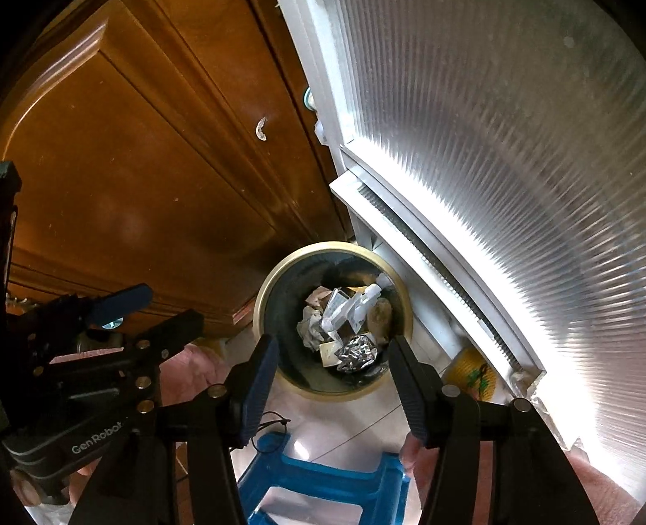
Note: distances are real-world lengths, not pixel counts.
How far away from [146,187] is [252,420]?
0.200 metres

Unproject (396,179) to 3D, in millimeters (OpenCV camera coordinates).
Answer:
(44, -51, 145)

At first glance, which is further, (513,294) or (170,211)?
(170,211)

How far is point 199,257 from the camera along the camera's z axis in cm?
29.4

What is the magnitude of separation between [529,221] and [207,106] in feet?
0.701

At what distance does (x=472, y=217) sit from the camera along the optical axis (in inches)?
4.40

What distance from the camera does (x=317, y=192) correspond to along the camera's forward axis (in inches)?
13.31

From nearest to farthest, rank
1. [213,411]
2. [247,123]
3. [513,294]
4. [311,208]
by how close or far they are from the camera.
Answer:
1. [213,411]
2. [513,294]
3. [247,123]
4. [311,208]

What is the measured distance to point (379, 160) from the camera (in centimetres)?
15.4

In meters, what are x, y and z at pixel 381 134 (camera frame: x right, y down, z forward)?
(0.036, -0.080, 0.142)

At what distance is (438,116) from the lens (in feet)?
0.301

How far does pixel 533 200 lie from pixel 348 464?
1.881ft

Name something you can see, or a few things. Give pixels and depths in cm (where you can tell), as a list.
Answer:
- foil ball (357, 351): 41.9 cm
- blue plastic stool (321, 484): 30.1 cm
- brown wooden cabinet door (135, 160): 14.5 cm
- white ribbed-glass door (487, 140)

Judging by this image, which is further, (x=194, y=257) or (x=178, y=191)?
(x=194, y=257)

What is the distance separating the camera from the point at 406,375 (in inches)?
3.35

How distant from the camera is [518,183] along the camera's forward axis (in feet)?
0.247

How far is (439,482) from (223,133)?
242 mm

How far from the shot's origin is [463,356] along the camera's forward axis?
1.044ft
